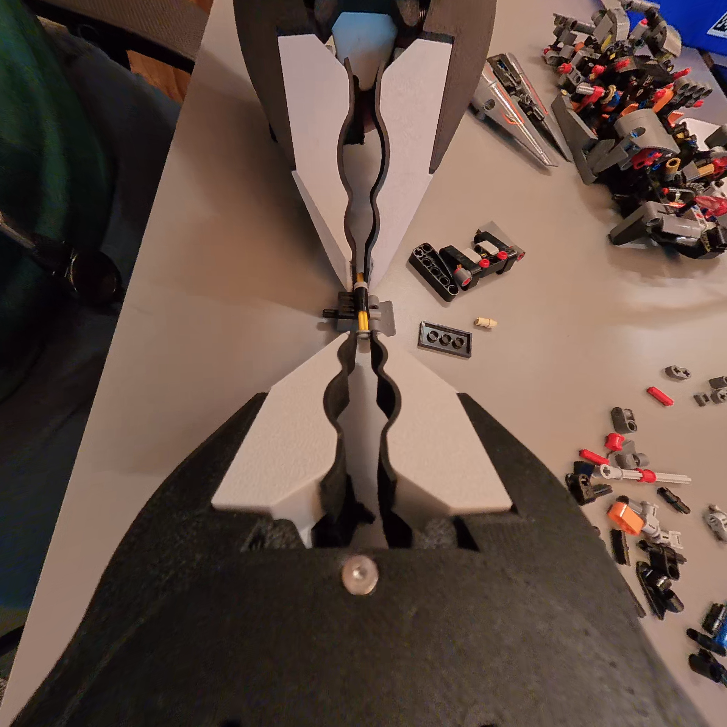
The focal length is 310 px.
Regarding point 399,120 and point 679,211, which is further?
point 679,211

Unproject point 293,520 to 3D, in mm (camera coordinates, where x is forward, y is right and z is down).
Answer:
(66, -15, 34)

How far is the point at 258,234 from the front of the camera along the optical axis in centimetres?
18.2

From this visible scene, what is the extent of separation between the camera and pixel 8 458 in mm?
197

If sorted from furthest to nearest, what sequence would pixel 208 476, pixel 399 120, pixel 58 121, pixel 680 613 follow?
pixel 58 121 → pixel 680 613 → pixel 399 120 → pixel 208 476

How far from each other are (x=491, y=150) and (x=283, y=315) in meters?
0.23

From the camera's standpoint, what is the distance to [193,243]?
0.17 meters

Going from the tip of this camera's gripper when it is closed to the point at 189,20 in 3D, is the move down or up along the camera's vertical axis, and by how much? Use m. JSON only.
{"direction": "up", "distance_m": 0.338}

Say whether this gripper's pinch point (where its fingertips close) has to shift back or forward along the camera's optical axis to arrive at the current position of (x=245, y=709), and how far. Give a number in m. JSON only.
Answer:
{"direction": "back", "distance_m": 0.115}

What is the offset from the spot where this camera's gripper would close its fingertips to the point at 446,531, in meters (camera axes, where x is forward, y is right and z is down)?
(-0.094, 0.015, 0.047)

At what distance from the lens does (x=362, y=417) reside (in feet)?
0.52

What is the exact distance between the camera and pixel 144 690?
0.04 m

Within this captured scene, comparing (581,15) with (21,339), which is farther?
(581,15)

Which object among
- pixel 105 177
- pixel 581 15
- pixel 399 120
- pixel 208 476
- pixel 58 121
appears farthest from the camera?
pixel 581 15

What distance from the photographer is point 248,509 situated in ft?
0.21

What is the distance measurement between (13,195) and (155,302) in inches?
3.31

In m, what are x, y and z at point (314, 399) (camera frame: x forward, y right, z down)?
(0.091, -0.015, 0.011)

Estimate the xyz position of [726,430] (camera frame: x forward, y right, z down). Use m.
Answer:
(0.200, 0.239, 0.044)

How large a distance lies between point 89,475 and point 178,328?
0.07 meters

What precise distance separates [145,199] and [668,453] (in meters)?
0.40

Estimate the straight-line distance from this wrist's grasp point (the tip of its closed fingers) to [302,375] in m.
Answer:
0.06

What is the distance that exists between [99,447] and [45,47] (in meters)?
0.23

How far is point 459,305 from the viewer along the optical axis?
19.3cm

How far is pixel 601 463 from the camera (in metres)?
0.17

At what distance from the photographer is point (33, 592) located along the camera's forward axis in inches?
8.26

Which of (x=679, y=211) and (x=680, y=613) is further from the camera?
(x=679, y=211)

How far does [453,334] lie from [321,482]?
0.14 meters
